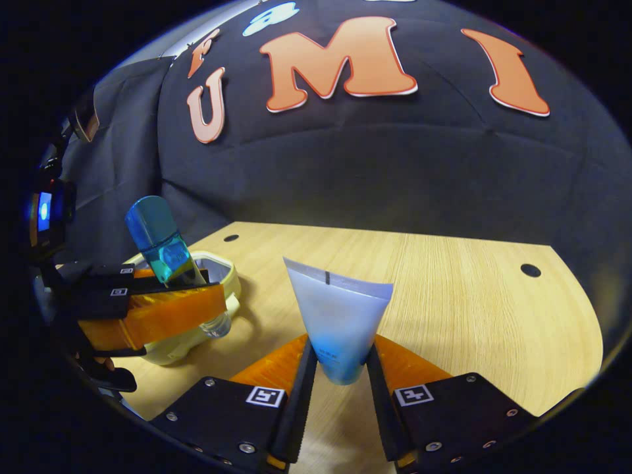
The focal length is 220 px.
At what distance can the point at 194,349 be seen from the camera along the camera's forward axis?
0.24m

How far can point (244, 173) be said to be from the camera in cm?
58.5

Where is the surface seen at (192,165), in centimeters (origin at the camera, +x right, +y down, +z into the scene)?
(-48.8, -31.6, 67.7)

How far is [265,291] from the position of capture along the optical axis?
362 millimetres

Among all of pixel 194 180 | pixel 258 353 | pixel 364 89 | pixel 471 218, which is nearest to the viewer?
pixel 258 353

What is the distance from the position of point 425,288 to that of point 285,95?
540 millimetres

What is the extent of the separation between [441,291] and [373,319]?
0.27m

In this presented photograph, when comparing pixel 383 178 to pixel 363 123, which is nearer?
pixel 363 123

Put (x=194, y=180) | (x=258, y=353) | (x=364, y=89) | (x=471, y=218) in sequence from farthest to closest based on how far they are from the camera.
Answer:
(x=194, y=180), (x=471, y=218), (x=364, y=89), (x=258, y=353)

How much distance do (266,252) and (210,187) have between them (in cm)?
42.0

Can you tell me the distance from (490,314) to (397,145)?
37.9 centimetres

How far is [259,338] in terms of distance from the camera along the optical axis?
26.3cm

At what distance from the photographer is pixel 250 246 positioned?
21.70 inches

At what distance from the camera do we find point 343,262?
413mm

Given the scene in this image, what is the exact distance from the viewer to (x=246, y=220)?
0.72 m

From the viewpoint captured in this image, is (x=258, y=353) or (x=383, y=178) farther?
(x=383, y=178)

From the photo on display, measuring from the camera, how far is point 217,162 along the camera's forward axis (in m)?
0.61

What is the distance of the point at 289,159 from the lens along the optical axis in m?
0.49

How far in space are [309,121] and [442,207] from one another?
1.197 ft

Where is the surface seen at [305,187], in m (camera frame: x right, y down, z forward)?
(-0.029, -0.144, 0.526)

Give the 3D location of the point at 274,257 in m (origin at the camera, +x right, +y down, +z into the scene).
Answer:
(-0.095, 0.052, 0.477)

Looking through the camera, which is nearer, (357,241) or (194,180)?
(357,241)

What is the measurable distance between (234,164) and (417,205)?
533 mm
